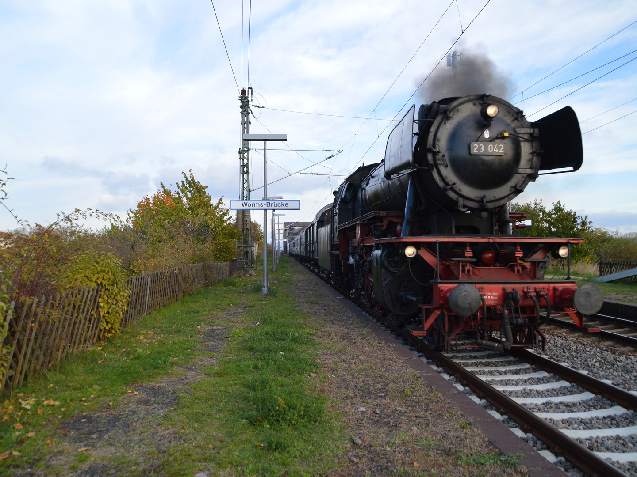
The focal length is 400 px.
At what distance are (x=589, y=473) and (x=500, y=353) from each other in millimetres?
3324

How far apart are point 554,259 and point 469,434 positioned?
3650 mm

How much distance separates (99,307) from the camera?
236 inches

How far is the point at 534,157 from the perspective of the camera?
6031 mm

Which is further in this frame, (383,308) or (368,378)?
(383,308)

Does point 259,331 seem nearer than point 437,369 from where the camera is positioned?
No

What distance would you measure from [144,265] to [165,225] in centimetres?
632

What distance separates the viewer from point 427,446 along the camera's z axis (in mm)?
3351

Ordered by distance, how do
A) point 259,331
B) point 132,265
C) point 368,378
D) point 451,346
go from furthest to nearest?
point 132,265, point 259,331, point 451,346, point 368,378

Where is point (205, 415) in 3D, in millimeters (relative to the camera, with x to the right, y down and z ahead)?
(-1106, 1731, 3853)

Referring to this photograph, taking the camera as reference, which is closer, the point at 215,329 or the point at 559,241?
the point at 559,241

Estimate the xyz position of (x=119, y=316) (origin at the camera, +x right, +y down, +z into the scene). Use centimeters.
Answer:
(-334, 131, 657)

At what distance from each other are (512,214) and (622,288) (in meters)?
10.5

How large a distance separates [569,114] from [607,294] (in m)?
8.69

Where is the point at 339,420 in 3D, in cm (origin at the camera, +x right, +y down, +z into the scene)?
(20, 175, 383)

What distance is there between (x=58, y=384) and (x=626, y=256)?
25969 millimetres

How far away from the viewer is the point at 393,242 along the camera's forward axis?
571 centimetres

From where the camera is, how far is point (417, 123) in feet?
19.7

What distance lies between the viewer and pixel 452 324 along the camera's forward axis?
18.6 ft

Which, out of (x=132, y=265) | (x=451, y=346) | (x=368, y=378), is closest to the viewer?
(x=368, y=378)

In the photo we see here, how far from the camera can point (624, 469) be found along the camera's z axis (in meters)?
3.00

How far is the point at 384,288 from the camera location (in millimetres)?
6502

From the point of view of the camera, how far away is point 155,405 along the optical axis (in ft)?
13.5
